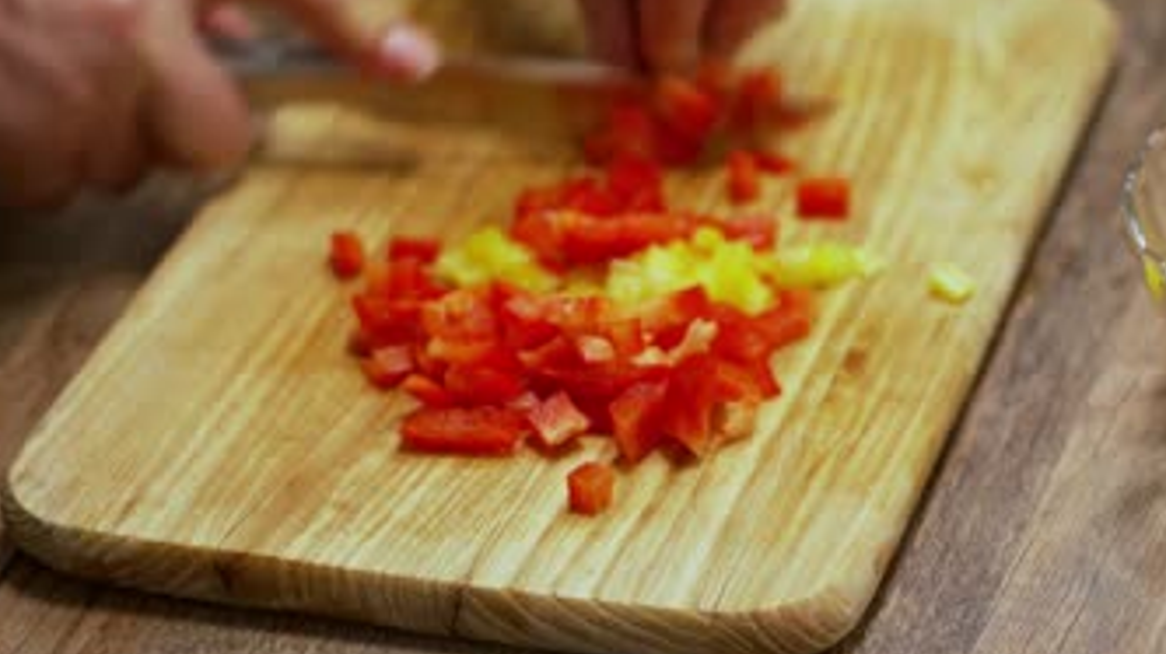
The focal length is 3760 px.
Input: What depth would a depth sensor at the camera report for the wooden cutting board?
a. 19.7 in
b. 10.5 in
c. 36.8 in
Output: c
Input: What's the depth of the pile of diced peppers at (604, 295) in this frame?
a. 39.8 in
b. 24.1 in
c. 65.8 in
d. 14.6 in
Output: a
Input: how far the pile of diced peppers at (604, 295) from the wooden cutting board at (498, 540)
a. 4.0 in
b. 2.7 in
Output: a
